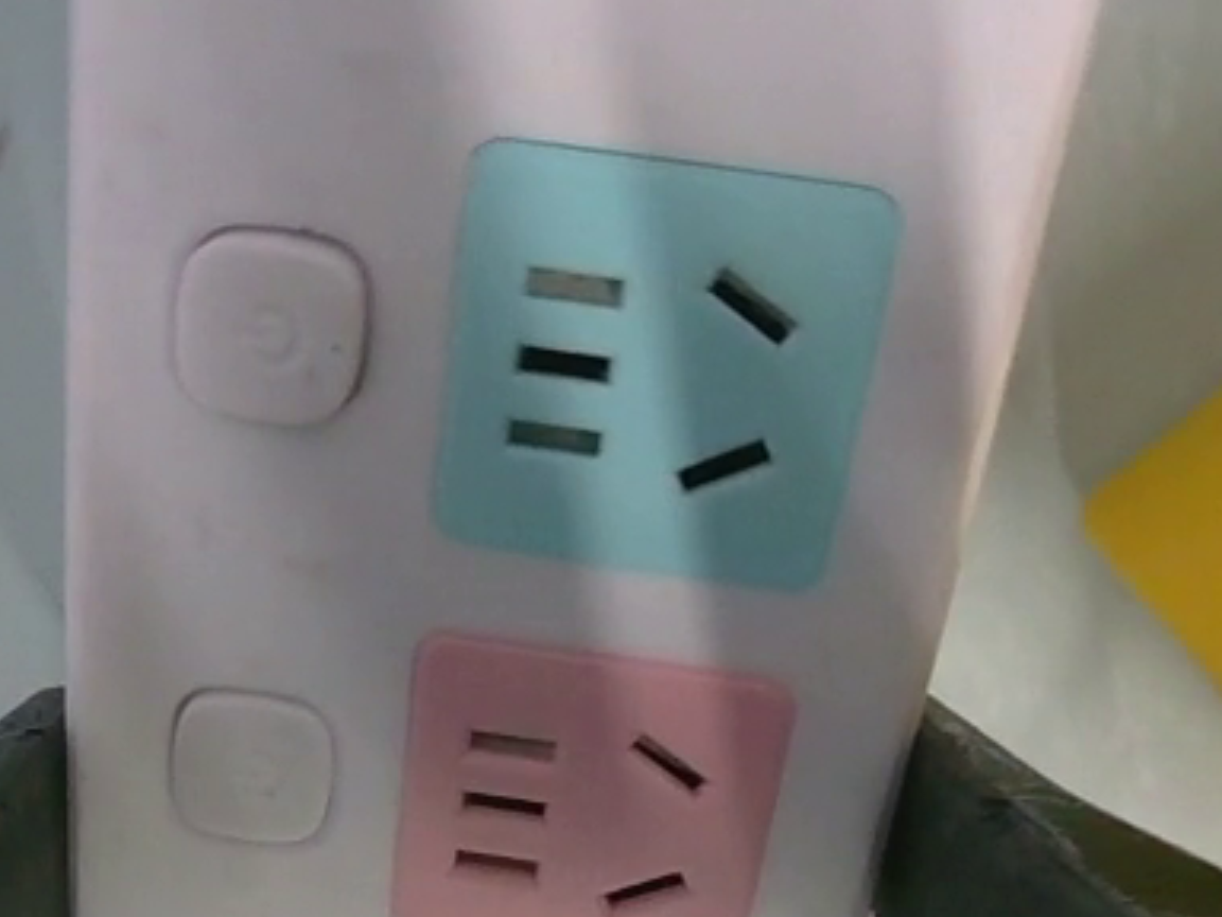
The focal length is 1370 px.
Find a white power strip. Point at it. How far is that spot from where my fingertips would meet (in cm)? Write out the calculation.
Where the fingertips would meet: at (494, 729), depth ≈ 14.9 cm
White power strip: at (580, 71), depth ≈ 9.3 cm
Forward = object depth − fingertip depth = 9.3 − 14.9 = -5.6 cm
Right of the fingertips ≈ 0.7 cm
Down from the fingertips ≈ -5.2 cm
Total distance = √(forward² + right² + down²) = √((-5.6)² + 0.7² + (-5.2)²) = 7.7 cm
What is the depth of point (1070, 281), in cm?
13.5
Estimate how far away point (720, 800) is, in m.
0.115
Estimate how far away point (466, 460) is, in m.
0.105
